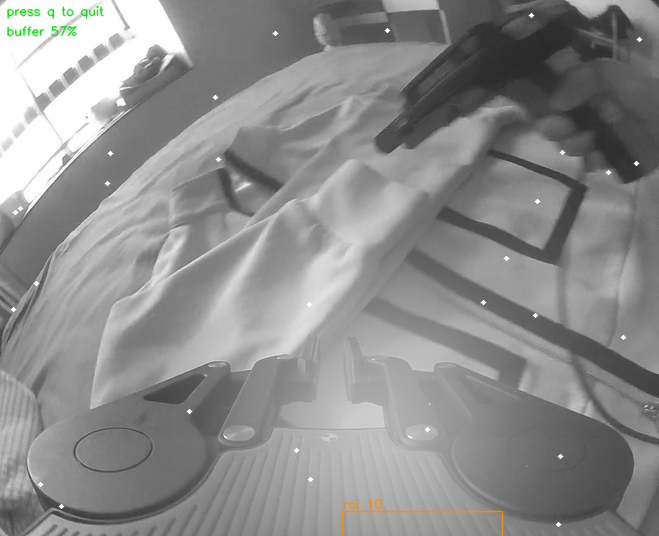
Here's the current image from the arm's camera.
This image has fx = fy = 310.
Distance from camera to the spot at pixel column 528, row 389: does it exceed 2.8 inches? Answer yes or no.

Yes.

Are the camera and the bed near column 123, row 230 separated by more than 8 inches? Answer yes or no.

Yes.

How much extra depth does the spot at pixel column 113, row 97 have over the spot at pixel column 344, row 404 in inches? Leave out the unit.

46.0

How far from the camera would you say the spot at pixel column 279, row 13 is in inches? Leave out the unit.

48.0

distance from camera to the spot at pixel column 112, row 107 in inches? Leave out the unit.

51.4

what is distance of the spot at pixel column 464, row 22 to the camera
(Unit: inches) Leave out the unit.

36.5

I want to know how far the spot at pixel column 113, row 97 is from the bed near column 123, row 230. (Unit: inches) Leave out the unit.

63.9

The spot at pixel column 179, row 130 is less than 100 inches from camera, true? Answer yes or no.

Yes.

